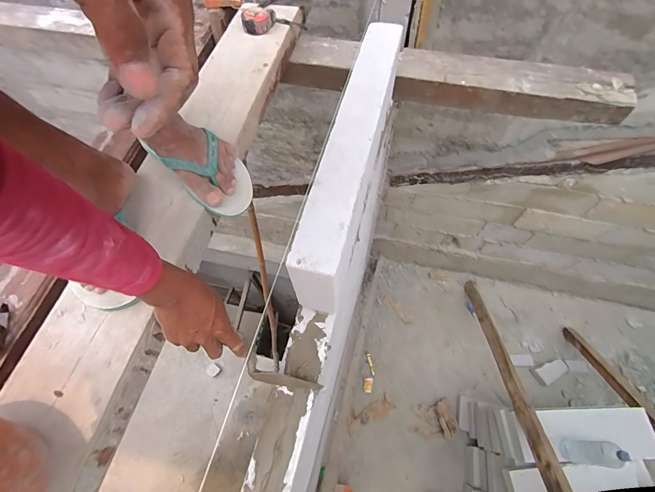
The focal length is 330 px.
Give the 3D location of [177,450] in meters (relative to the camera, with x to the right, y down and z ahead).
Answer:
(-0.926, 1.265, 2.062)

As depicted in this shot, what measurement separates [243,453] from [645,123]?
261.2cm

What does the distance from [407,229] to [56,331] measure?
2036 mm

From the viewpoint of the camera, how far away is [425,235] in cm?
226.5

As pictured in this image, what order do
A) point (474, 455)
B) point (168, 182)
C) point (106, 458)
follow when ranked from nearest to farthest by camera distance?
point (106, 458) < point (168, 182) < point (474, 455)

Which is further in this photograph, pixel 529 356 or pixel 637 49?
pixel 529 356

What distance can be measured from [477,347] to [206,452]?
6.164 ft

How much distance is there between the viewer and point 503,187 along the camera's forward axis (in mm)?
1713

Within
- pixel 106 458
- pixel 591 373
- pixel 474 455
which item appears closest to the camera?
pixel 106 458

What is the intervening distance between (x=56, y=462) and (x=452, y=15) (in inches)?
55.45

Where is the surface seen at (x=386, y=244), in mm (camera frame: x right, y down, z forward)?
(433, -11, 2429)

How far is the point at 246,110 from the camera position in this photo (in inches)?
27.00

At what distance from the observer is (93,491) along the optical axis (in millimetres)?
417

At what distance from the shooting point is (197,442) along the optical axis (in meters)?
2.085

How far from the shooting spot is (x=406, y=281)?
2594 millimetres

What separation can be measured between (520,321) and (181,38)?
2.682m

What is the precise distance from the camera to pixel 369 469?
2.018 m

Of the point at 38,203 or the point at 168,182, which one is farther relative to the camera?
the point at 168,182

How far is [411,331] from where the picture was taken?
2416 millimetres

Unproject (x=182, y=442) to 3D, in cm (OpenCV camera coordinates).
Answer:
(-91.1, 123.2, 209.0)

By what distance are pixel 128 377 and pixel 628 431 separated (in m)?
1.991

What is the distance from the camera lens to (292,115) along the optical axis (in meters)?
1.627

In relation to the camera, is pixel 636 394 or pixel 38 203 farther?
pixel 636 394
